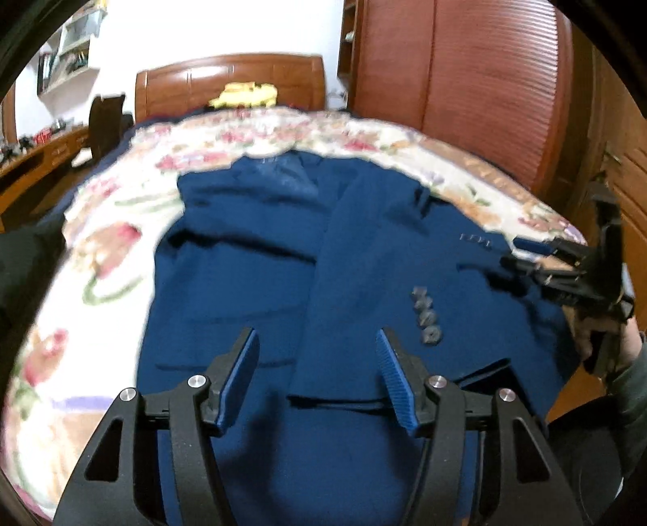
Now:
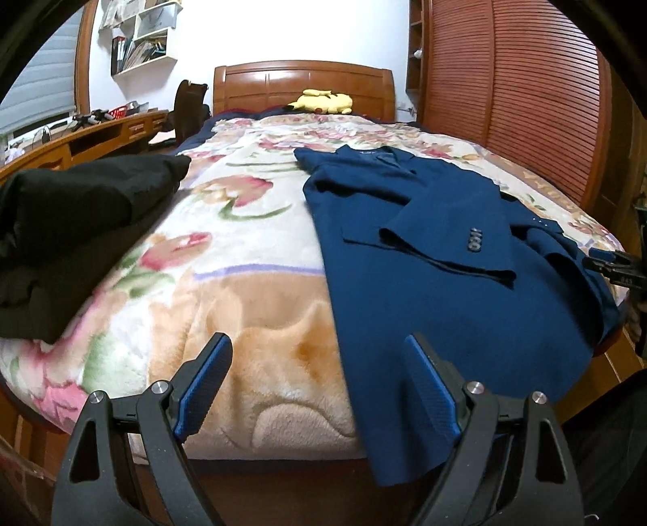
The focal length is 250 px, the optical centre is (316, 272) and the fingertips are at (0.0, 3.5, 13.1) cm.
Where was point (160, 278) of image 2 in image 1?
[35, 400]
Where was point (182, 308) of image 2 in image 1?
[48, 444]
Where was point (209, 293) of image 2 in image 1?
[59, 433]
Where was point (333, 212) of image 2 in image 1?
[167, 296]
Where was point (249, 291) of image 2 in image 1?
[77, 439]
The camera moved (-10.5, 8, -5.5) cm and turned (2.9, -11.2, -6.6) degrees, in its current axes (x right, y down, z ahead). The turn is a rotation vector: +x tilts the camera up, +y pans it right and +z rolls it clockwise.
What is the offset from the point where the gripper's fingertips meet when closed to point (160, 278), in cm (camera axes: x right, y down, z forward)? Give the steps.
Match in image 1: (35, 400)
Lens distortion: too large to triangulate
Depth by eye ≈ 17.0 cm
Right of the camera ≈ -12.3 cm
Down from the camera ≈ 0.5 cm
Offset = (right, down, depth) - fingertips = (-12.3, 0.5, 17.0) - (0.0, 3.5, 13.1) = (-12.3, -3.0, 3.9) cm
Would the fingertips close on that exact spot? no
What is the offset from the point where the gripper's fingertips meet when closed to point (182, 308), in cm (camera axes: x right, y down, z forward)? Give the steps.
Match in image 1: (48, 444)
Lens distortion: too large to triangulate
Depth by eye ≈ 14.3 cm
Right of the camera ≈ -8.6 cm
Down from the camera ≈ 2.3 cm
Offset = (right, down, depth) - fingertips = (-8.6, 2.3, 14.3) - (0.0, 3.5, 13.1) = (-8.6, -1.2, 1.2) cm
Would the fingertips close on that exact spot? no
